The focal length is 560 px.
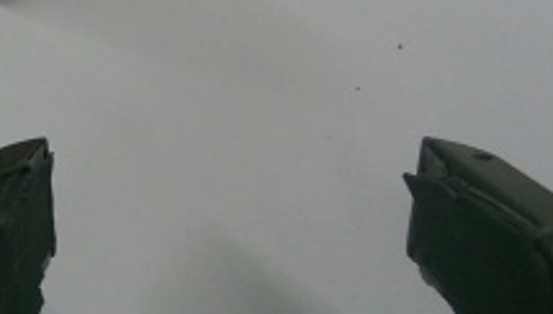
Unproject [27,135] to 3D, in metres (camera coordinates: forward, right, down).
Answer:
(0.147, -0.070, -0.006)

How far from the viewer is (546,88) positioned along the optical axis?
0.633 ft

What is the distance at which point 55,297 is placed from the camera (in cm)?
12.5

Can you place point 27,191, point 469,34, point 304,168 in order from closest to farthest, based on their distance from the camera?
point 27,191
point 304,168
point 469,34

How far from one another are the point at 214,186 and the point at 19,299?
0.078 m

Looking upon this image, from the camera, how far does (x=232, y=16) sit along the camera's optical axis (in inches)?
7.32

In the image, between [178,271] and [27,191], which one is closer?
[27,191]

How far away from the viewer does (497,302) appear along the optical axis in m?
0.083

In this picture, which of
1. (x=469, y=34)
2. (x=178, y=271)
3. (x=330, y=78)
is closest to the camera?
(x=178, y=271)

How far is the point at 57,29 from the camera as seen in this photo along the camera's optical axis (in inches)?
6.70

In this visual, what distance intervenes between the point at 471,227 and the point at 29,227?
0.066 meters

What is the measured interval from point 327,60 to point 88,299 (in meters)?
0.104

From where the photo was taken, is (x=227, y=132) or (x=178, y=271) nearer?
(x=178, y=271)

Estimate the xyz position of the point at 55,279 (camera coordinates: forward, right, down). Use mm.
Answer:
(127, -53, 29)

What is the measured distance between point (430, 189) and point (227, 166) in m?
0.069

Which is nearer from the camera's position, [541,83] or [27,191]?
[27,191]

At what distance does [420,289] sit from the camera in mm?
145

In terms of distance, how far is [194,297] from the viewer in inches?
5.20

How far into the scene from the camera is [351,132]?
0.168 metres

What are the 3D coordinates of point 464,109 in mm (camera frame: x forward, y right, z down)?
(181, 56, -15)

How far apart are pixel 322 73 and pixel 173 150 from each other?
2.17 inches

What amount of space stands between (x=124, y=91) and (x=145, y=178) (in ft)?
0.101

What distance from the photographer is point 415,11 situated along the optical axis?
203 mm
